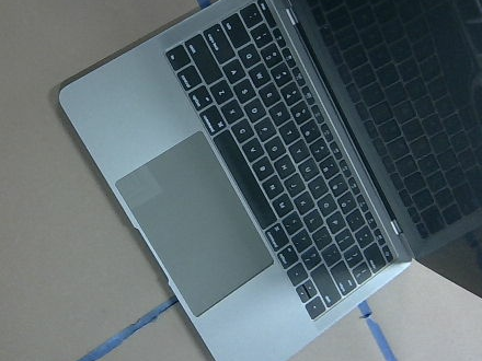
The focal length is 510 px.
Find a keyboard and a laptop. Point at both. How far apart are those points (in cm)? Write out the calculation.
Keyboard: pixel (237, 70), depth ≈ 43.5 cm
Laptop: pixel (318, 130), depth ≈ 45.9 cm
Difference in the image plane ≈ 9.1 cm
Depth difference = 45.9 - 43.5 = 2.4 cm
Distance = √(difference in the image plane² + depth difference²) = √(9.1² + 2.4²) = 9.4 cm
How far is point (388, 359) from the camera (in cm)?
49.9
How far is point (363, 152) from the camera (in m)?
0.464
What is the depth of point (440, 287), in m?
0.513
